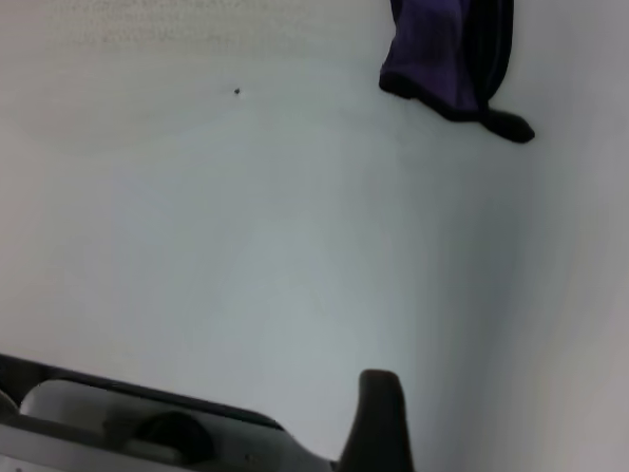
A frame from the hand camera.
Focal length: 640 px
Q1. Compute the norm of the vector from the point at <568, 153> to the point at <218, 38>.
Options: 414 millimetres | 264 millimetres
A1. 264 millimetres

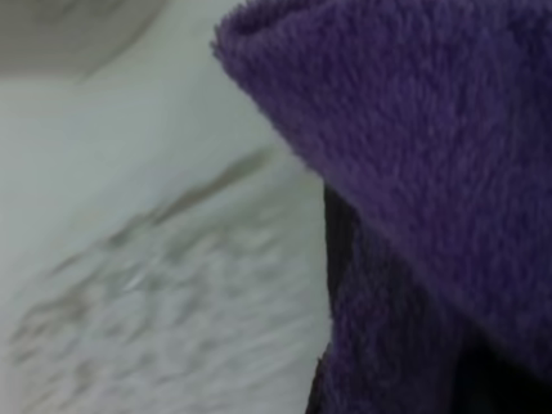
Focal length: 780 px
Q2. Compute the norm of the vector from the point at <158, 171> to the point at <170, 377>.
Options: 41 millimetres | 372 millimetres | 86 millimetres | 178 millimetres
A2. 41 millimetres

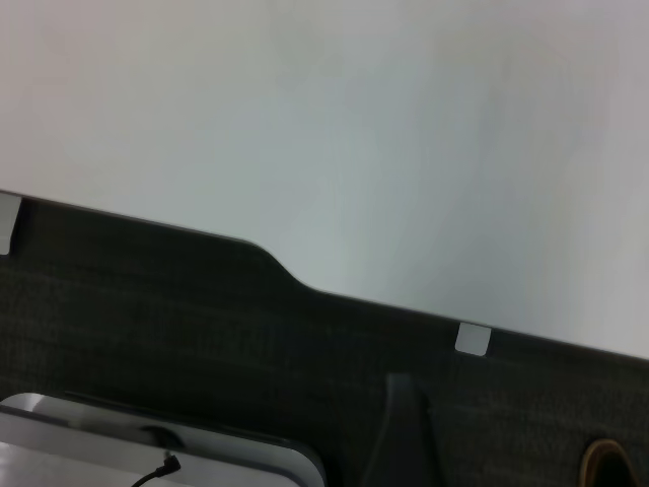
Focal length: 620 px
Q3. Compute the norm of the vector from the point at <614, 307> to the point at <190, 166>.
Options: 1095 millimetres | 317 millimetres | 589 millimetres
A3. 317 millimetres

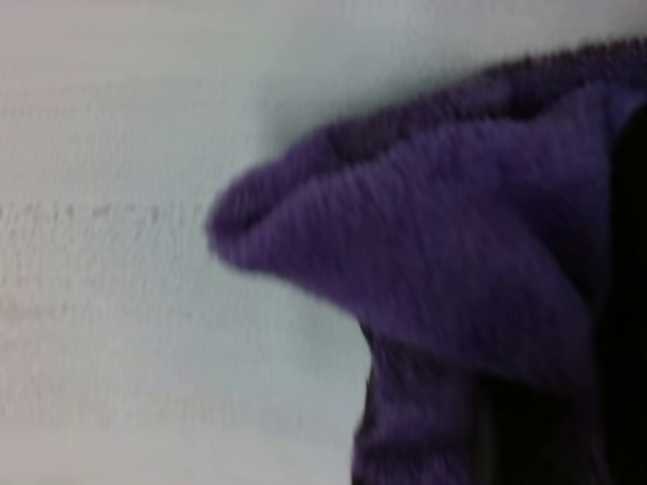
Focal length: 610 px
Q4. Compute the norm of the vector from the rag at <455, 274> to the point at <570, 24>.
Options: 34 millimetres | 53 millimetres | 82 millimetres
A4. 53 millimetres

